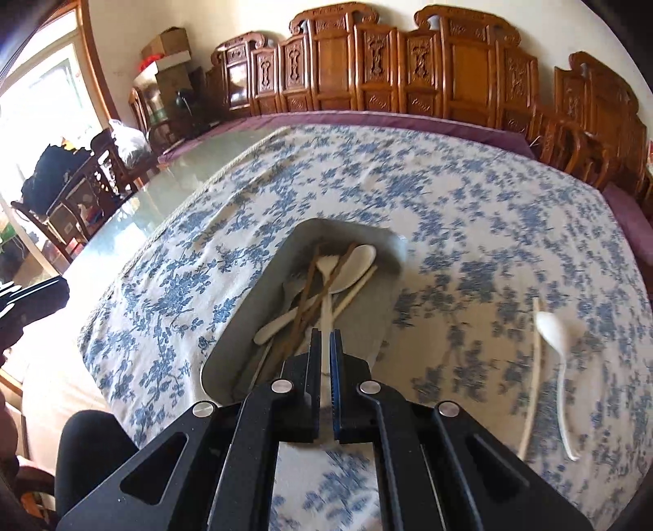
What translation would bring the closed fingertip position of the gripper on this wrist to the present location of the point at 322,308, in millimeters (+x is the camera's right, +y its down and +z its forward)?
(-4, -4, 117)

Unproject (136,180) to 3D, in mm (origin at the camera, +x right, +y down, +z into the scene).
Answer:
(-1278, -647, 1263)

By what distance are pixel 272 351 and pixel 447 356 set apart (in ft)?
0.548

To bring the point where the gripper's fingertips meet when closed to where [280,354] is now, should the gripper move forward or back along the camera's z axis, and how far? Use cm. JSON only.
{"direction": "forward", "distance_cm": 10.0}

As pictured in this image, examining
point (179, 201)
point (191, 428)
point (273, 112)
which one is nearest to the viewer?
point (191, 428)

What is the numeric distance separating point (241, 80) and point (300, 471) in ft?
6.282

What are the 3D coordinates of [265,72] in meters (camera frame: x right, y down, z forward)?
(-0.375, -1.269, 1.162)

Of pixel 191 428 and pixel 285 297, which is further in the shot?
pixel 285 297

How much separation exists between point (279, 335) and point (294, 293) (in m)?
0.047

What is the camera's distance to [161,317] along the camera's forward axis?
0.904 ft

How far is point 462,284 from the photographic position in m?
0.251

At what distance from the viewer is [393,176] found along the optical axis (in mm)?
407

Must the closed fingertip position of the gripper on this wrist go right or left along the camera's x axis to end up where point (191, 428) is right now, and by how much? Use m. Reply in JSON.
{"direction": "left", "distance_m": 0.040}

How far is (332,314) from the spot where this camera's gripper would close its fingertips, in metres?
0.116

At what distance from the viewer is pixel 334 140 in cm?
55.1

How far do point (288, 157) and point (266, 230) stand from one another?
0.254 metres

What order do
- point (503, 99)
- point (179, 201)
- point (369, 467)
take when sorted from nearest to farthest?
point (369, 467) < point (179, 201) < point (503, 99)

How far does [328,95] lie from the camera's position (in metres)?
1.120

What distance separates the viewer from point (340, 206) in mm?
369

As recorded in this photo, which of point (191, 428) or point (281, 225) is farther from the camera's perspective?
point (281, 225)

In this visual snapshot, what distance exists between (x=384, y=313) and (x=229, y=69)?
6.293 feet

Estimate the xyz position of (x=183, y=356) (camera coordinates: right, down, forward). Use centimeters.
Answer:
(-16.0, 9.1, 24.2)

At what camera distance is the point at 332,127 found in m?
0.625

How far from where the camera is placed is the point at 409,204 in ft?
1.133

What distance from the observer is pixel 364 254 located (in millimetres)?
264

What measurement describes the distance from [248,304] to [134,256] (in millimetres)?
354
